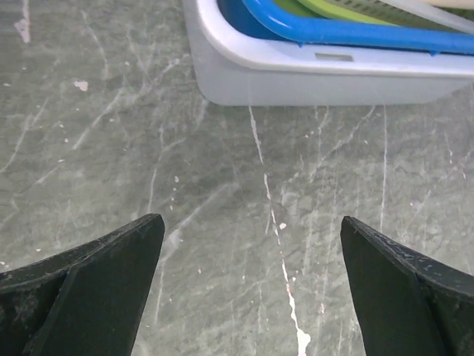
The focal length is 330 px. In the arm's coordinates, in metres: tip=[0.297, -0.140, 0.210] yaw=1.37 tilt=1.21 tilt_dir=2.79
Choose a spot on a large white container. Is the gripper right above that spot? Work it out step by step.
Large white container: at (318, 81)
Spot straight below the gripper: (194, 259)
Offset right in the image: about 0.094 m
Offset up in the image: about 0.170 m
Image right, in the arm's axes = (cos(yaw), sin(yaw)) = (cos(1.37), sin(1.37)) = (0.199, 0.980)
Image up, in the arm's axes = (-sin(yaw), cos(yaw)) = (-0.980, 0.199)
Move = offset right * image right + offset up * image up = 0.094 * (0.199, 0.980) + 0.170 * (-0.980, 0.199) = (-0.148, 0.126) m
New position = tip + move = (0.297, -0.140) + (-0.148, 0.126) = (0.149, -0.014) m
Distance to move = sqrt((-0.148)^2 + 0.126^2) = 0.194 m
Lined up (within 0.02 m)? 0.194 >= 0.02, so no
